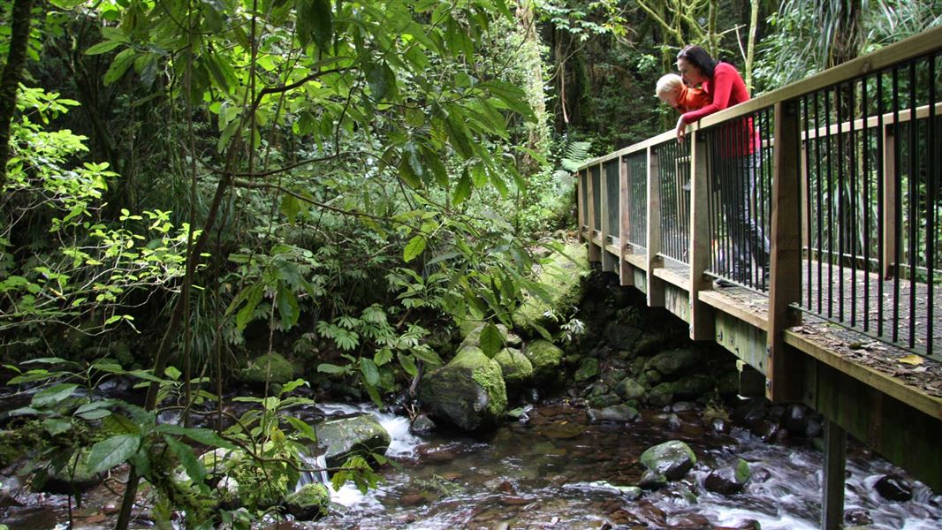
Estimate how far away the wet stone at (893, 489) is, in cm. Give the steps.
Endpoints: (876, 479), (911, 499)
Physical span ≈ 36.2 cm
Span in pixels = √((911 - 876)² + (499 - 479)²) = 40 px
Focal length ≈ 620 px
Depth = focal length · physical span / span in pixels = 620 · 36.2 / 40 = 561.1 cm
